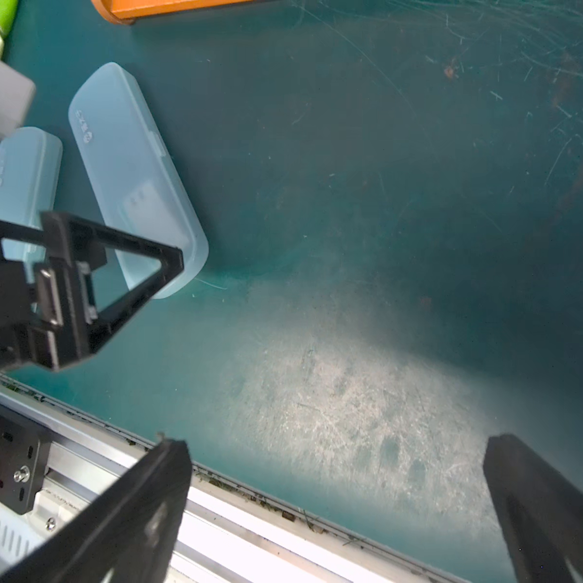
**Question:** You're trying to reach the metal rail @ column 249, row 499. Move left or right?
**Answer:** left

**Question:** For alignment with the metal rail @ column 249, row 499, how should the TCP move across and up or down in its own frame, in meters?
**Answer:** left by 0.063; down by 0.148

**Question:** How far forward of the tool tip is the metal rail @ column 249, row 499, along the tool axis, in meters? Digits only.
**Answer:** 0.084

